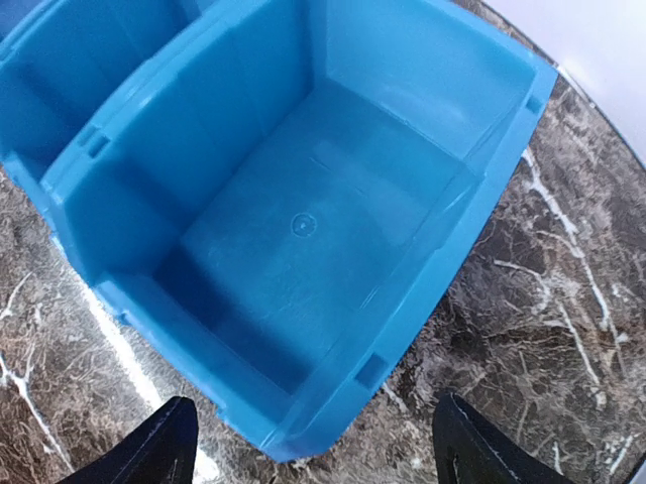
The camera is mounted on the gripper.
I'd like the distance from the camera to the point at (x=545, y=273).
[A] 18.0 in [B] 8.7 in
[B]
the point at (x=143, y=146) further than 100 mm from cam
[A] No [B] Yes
[B]
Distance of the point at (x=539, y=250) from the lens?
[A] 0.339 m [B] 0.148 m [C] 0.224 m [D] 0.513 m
[C]
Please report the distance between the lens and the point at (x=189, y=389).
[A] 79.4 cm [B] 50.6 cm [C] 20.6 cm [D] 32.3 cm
[C]
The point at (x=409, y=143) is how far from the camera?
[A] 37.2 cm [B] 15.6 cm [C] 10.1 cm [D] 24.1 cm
[D]
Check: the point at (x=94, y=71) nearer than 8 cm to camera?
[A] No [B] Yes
[A]
